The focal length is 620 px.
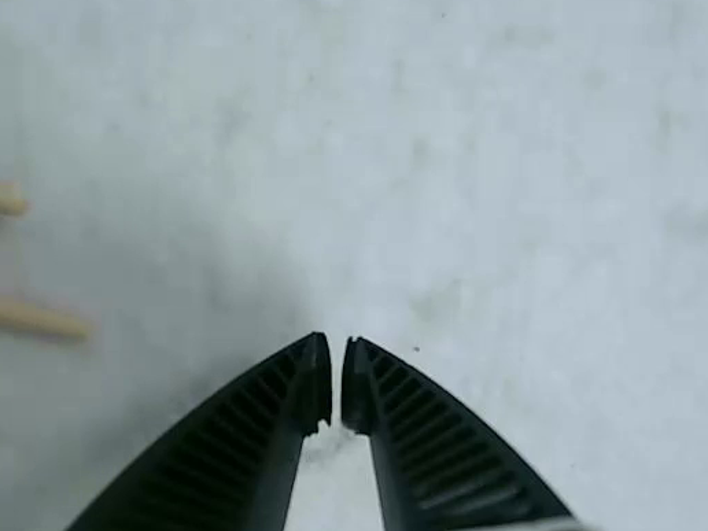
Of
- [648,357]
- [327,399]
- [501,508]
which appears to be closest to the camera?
[501,508]

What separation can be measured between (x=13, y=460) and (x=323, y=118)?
0.349 feet

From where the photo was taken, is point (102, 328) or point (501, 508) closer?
point (501, 508)

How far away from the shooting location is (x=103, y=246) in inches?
5.68

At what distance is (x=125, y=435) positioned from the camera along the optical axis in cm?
14.4

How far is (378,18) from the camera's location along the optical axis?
0.166m

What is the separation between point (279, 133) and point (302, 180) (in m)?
0.013

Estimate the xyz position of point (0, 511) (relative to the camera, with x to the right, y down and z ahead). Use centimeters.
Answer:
(-7.7, 5.3, 13.6)

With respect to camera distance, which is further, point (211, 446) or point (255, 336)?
point (255, 336)

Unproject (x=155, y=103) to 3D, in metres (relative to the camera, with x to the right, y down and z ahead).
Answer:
(-0.046, -0.038, 0.149)

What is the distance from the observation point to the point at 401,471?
0.312ft

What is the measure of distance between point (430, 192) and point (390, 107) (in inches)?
0.97

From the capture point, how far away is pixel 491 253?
0.171 meters

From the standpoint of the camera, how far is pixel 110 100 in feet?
0.480

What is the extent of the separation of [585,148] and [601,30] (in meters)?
0.036

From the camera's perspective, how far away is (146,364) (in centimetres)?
14.5

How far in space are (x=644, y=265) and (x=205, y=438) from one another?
14.3cm

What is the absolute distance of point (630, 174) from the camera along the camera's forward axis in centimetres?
18.5

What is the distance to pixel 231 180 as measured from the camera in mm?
153

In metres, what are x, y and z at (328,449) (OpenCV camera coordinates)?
(-0.006, 0.047, 0.157)

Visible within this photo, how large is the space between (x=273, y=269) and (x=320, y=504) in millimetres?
61

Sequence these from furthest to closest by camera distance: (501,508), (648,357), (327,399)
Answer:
(648,357)
(327,399)
(501,508)
